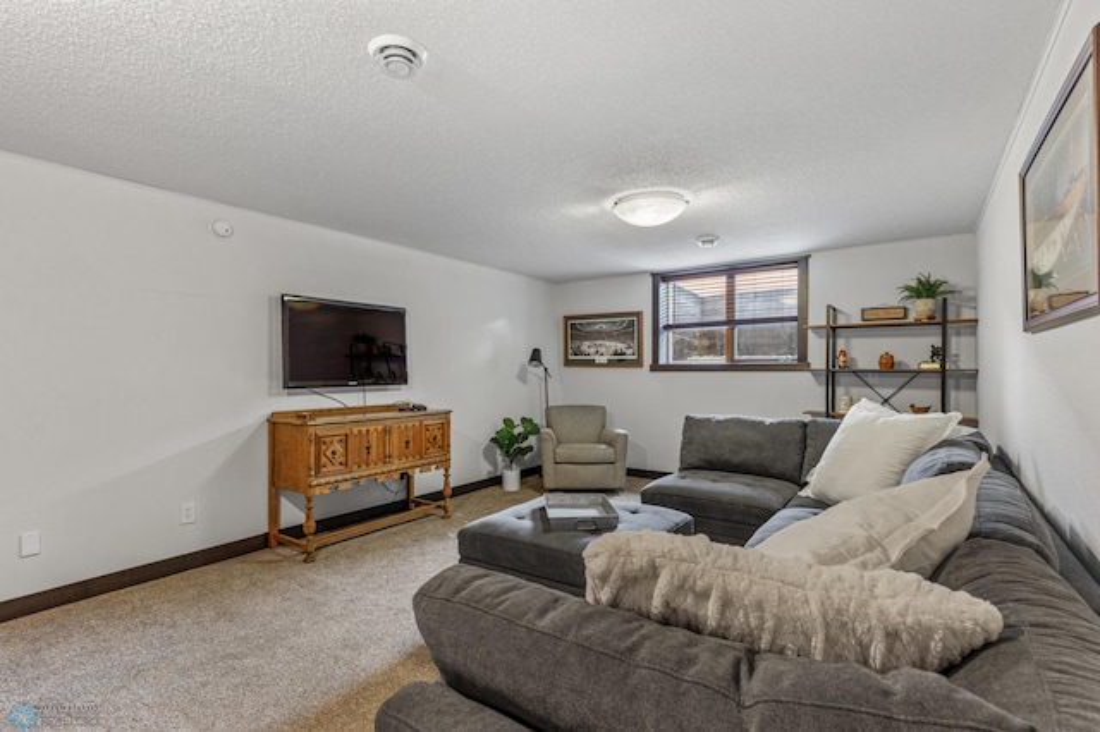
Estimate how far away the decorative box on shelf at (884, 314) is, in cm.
431.4
